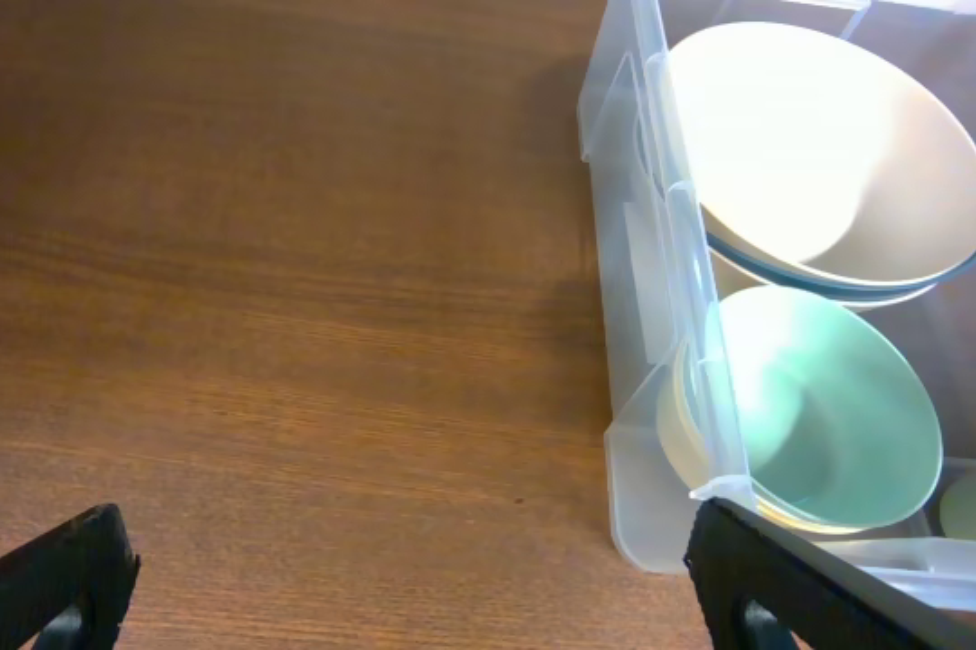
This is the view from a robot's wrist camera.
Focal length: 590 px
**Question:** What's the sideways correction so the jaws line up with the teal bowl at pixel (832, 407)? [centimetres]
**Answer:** Right 22.4 centimeters.

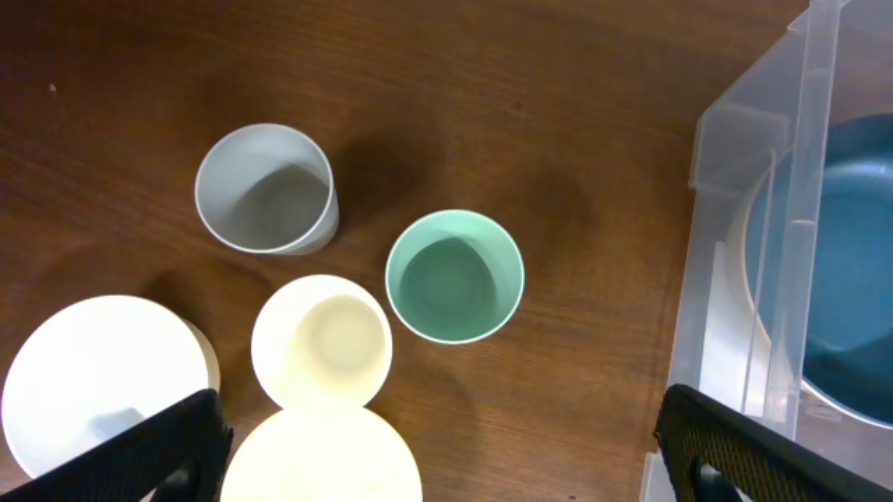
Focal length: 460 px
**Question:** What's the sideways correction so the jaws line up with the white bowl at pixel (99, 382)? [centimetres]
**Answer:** Left 24.1 centimeters.

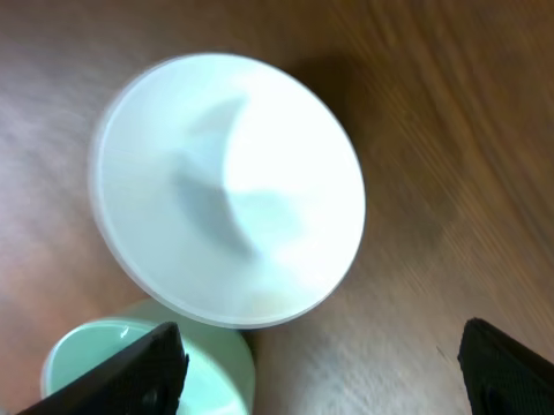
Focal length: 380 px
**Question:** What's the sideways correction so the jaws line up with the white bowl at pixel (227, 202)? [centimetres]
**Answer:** Left 5.4 centimeters.

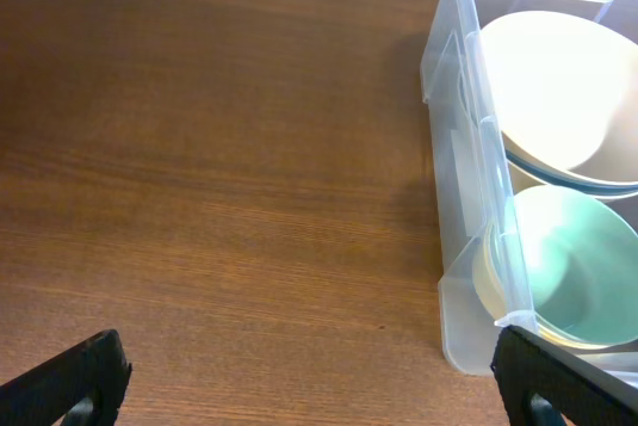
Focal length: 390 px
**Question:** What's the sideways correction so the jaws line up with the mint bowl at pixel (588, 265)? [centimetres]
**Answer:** Right 22.4 centimeters.

